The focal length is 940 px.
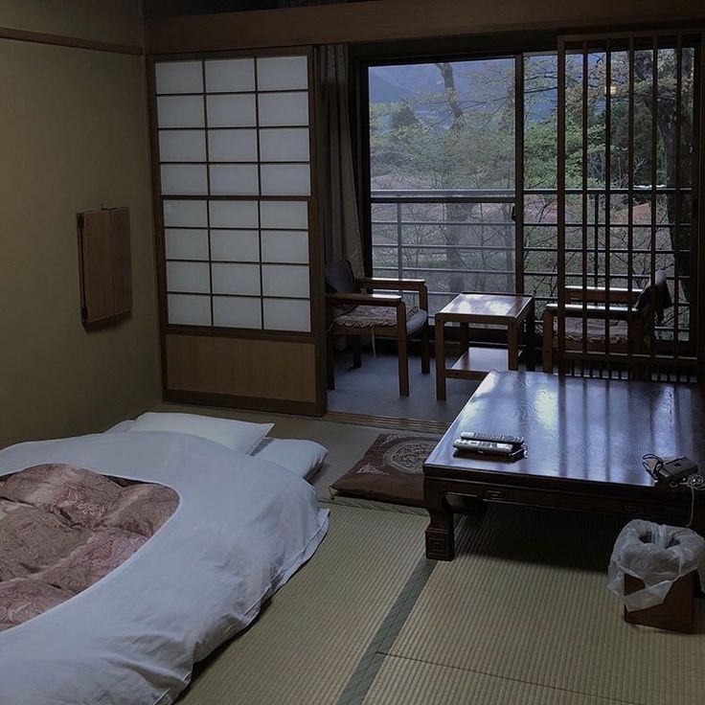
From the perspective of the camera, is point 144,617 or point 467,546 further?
point 467,546

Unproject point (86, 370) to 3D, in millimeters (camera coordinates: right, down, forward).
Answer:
(-1423, 95, 5016)

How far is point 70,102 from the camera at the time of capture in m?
4.77

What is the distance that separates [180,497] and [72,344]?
1811mm

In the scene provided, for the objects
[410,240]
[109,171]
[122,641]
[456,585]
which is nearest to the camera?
[122,641]

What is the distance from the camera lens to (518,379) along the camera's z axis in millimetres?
4410

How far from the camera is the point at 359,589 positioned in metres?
3.33

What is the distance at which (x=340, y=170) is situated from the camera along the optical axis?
22.0 ft

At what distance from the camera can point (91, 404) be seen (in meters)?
5.07

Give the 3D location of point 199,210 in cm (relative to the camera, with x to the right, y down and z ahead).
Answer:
(-90, -83, 550)

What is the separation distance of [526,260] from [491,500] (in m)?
3.54

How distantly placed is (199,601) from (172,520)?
0.38m

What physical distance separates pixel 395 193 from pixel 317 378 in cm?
211

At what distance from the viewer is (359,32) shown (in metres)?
4.85

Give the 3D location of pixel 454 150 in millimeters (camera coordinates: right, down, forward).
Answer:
(728, -1438, 6684)

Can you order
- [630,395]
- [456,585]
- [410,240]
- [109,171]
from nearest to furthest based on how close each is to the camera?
1. [456,585]
2. [630,395]
3. [109,171]
4. [410,240]

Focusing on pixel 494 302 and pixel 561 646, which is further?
pixel 494 302

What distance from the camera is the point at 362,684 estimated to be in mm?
2752

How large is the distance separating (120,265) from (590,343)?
8.70 feet

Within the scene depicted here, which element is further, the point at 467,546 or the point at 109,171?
the point at 109,171

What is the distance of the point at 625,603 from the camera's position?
3029mm

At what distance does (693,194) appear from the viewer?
19.9 feet

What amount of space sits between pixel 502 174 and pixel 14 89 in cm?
343
